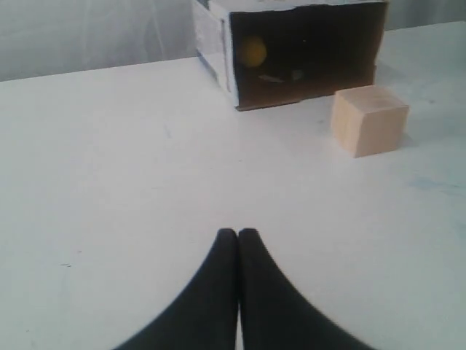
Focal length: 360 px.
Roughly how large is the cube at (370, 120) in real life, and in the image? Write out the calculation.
Actual size: about 8.5 cm
Edges: (365, 86), (375, 154)
Size in the image = sqrt((375 - 365)^2 + (154 - 86)^2) = 69 px
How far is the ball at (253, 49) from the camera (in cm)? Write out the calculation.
Actual size: about 4.2 cm
Edges: (253, 36), (253, 67)
Size in the image = 67 - 36 = 31 px
Distance = focal length * actual size / size in the image = 360 * 4.2 / 31 = 48.8 cm
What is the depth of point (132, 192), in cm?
37.7
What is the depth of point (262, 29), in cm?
47.8
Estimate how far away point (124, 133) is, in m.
0.478
